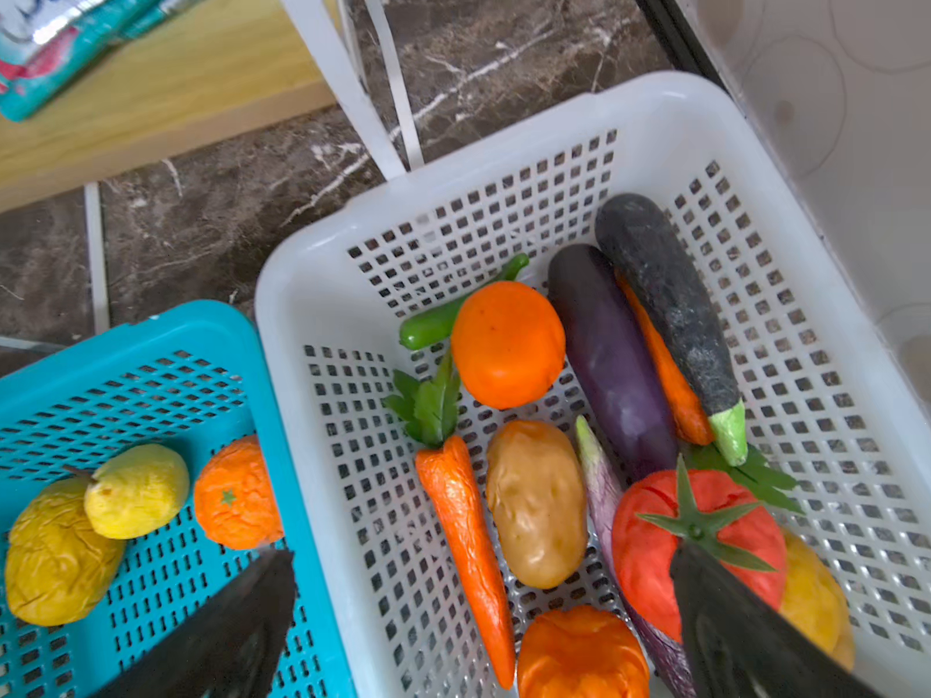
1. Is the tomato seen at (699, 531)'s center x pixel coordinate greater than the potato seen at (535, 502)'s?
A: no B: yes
B
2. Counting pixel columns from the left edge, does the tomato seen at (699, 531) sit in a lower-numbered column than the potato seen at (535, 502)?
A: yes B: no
B
